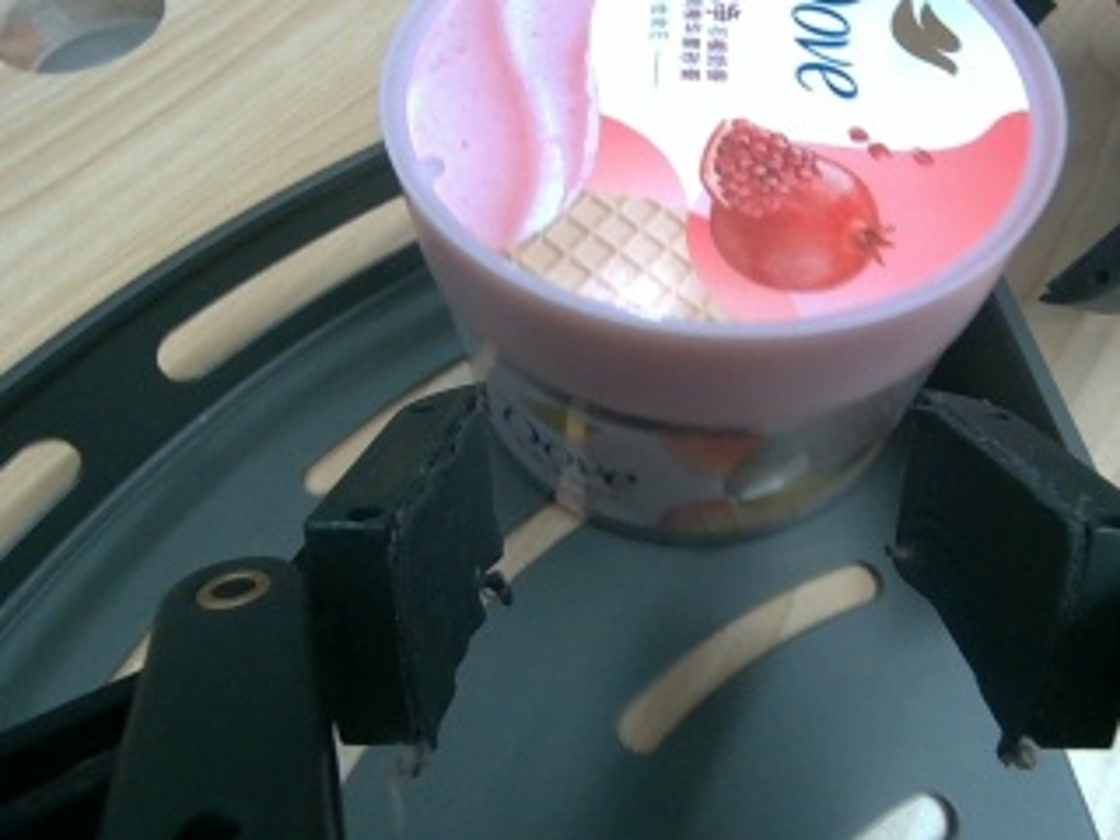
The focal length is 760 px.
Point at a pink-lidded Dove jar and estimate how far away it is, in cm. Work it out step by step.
Position in the image: (729, 183)
Edges: (432, 269), (1002, 269)
Size in the image = 1002 - 432 = 570 px
True size ≈ 7.4 cm
Distance = focal length * true size / size in the image = 760 * 7.4 / 570 = 9.9 cm
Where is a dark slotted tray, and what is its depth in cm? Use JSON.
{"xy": [848, 726], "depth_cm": 13.3}
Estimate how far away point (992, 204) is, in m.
0.097
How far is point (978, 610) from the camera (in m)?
0.085
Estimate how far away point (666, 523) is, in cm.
13.9
